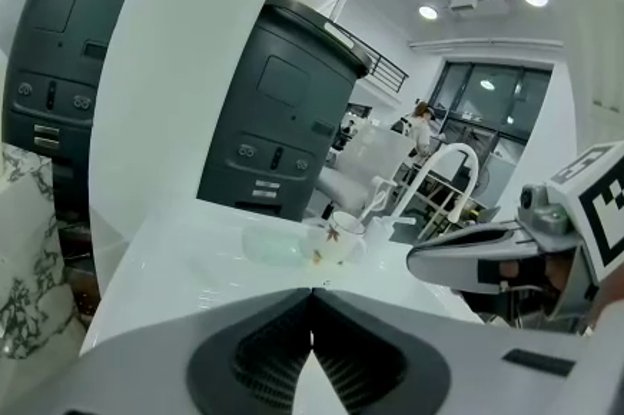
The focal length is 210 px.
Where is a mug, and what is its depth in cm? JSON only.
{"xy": [334, 242], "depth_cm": 41.3}
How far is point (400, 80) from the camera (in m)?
6.345
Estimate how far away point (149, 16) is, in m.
0.235
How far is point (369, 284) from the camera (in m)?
0.442
